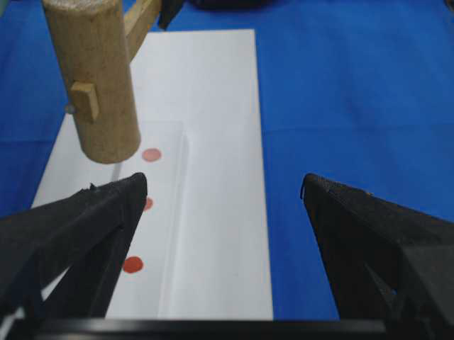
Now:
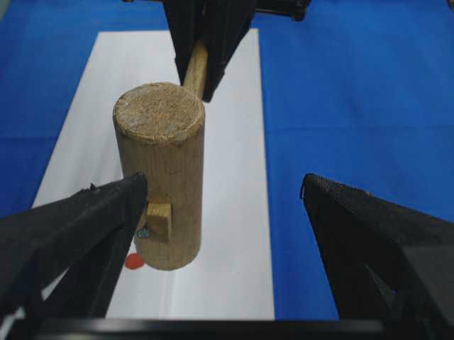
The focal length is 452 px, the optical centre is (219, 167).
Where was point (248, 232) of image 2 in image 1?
[246, 233]
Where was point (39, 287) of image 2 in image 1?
on the gripper
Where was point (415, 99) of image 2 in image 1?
[412, 98]
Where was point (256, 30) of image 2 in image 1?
[252, 30]
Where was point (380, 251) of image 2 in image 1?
on the gripper
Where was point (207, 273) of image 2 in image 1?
[205, 274]
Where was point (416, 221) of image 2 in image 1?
on the gripper
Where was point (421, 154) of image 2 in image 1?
[418, 153]
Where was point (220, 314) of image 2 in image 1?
[218, 316]
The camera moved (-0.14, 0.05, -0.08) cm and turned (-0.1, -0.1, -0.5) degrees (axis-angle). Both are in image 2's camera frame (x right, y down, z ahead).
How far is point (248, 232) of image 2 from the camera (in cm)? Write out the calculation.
Match in image 1: (246, 233)
Lens distortion: small
Without the rotation = (246, 233) rotated by (0.1, 0.1, 0.5) degrees = (246, 232)
Parallax in x = 246 - 248 = -2 px, too small to triangulate
Estimated depth ≈ 40.5 cm
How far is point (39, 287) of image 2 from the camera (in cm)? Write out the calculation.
Match in image 1: it moves with the camera, so can't triangulate
Estimated depth ≈ 9.1 cm
